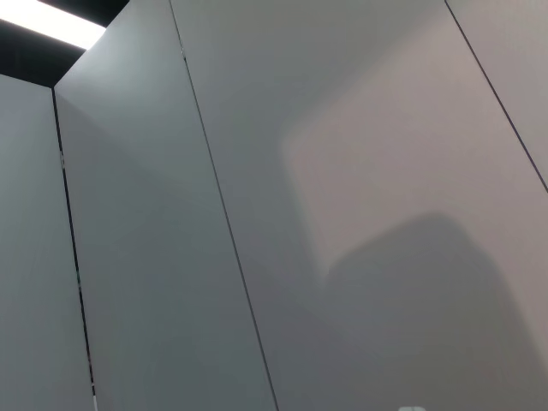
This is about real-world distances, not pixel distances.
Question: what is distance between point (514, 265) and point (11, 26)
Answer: approx. 3.185 m

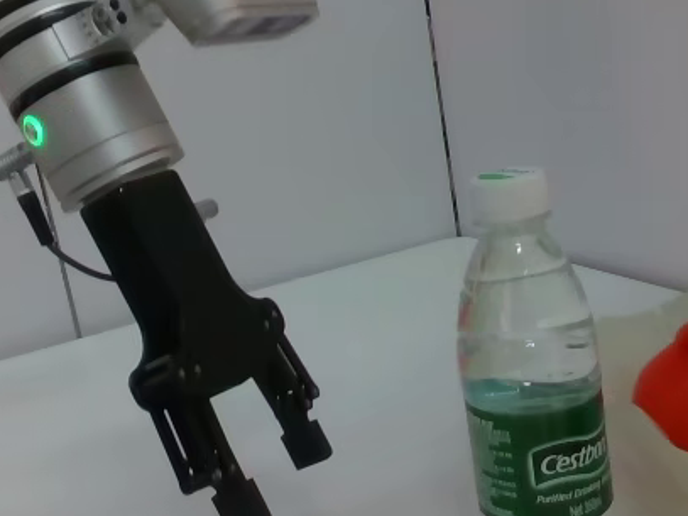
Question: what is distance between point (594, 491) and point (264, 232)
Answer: approx. 0.609 m

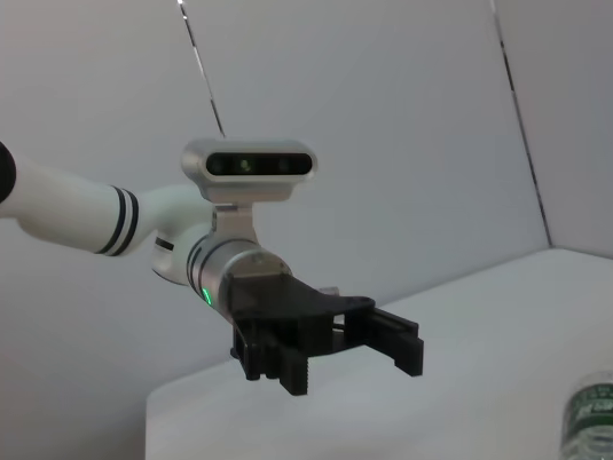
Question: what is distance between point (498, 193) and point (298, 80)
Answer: approx. 0.322 m

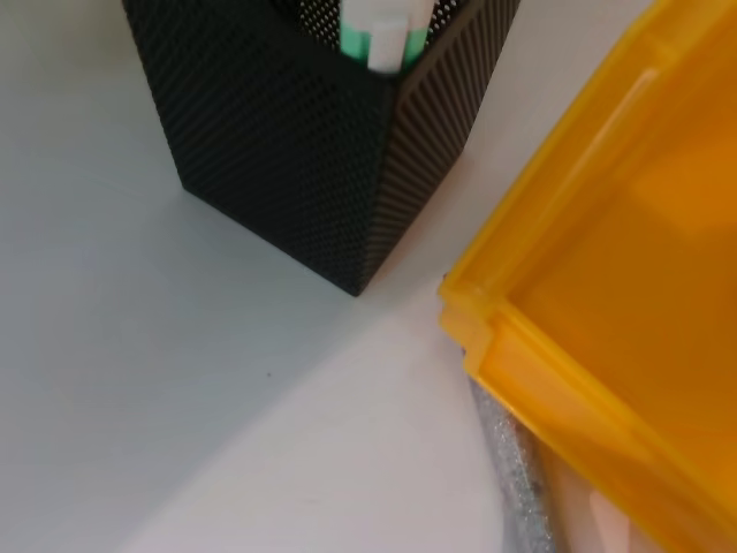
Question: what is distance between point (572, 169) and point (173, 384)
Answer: approx. 0.131 m

